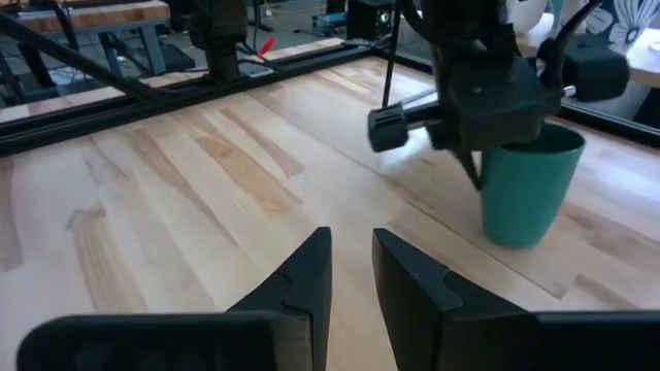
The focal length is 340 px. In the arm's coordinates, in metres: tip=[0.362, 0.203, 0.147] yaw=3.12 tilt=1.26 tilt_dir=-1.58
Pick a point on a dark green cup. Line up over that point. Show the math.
Dark green cup: at (527, 196)
Spot straight below the gripper: below the picture
Error right in the picture ≈ 0.149 m
Error up in the picture ≈ 0.136 m
Picture right, in the arm's axes = (cos(yaw), sin(yaw)) = (cos(3.12), sin(3.12)) = (-1.000, 0.022)
Picture up, in the arm's axes = (-sin(yaw), cos(yaw)) = (-0.022, -1.000)
Move = error right · picture right + error up · picture up = 0.149 · (-1.000, 0.022) + 0.136 · (-0.022, -1.000) = (-0.152, -0.133) m
Goal = tip + move = (0.362, 0.203) + (-0.152, -0.133) = (0.210, 0.070) m
Distance to move = √((-0.152)² + (-0.133)²) = 0.202 m
Lined up to begin with (within 0.02 m)? 0.202 ≥ 0.02, so no
